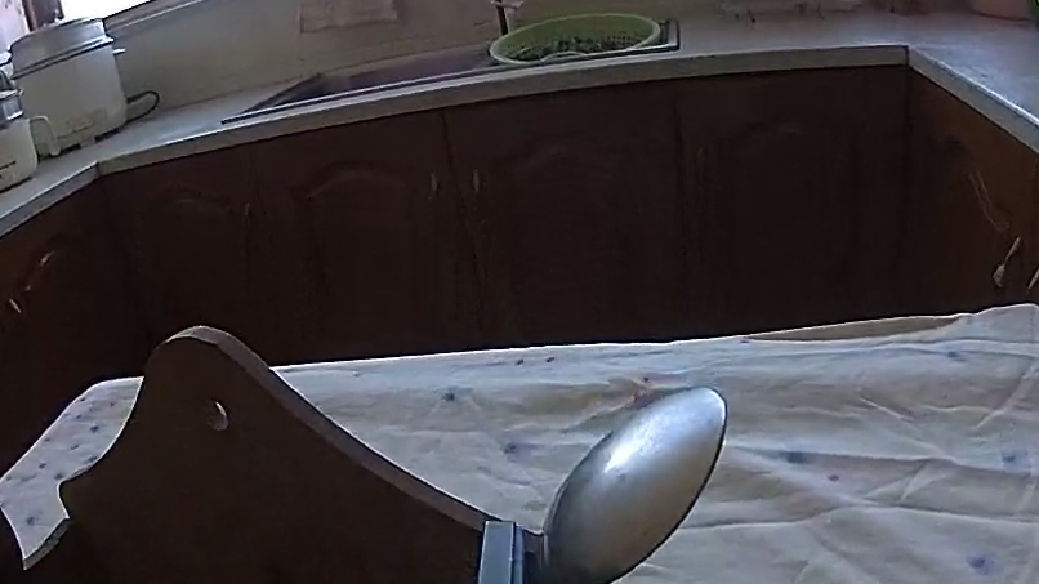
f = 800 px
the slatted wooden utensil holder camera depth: 15.3 cm.
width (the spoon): 1.6 cm.
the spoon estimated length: 3.6 cm.
